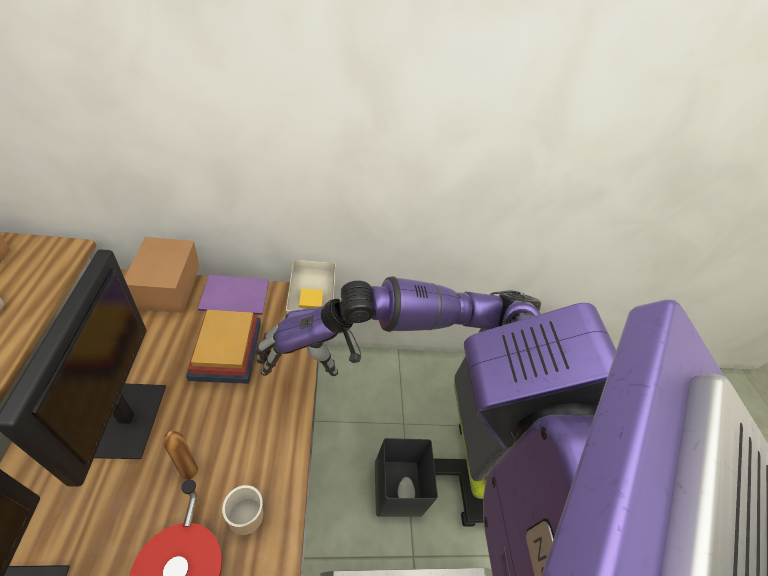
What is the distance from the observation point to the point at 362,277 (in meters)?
2.06

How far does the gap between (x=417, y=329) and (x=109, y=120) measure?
4.163 ft

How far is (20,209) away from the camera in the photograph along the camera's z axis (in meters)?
1.69

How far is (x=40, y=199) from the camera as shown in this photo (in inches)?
65.17

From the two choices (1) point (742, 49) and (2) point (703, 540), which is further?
(1) point (742, 49)

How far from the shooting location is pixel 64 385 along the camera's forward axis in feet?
3.00

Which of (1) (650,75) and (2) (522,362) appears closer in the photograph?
(2) (522,362)

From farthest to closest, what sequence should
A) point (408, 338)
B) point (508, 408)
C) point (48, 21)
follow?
point (408, 338)
point (48, 21)
point (508, 408)

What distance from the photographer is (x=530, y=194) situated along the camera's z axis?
1727mm

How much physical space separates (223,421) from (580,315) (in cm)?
114.3

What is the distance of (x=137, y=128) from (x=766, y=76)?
213.6cm

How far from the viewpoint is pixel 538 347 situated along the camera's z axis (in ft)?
2.07

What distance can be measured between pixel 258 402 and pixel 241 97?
3.322 feet

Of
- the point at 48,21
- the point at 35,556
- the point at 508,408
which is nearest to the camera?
the point at 508,408

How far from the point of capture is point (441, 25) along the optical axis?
1.26 meters

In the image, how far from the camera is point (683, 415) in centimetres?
33.1

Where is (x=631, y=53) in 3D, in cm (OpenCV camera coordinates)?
(78.5, -74.4, 133.6)

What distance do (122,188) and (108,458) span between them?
1.00 metres

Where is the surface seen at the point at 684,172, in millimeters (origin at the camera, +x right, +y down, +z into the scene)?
(1197, -460, 1676)

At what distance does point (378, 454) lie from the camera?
1963mm

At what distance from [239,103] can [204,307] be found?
74.7 cm

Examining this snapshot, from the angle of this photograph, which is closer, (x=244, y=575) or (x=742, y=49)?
(x=244, y=575)

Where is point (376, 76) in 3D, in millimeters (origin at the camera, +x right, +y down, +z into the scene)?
(-24, -682, 1358)
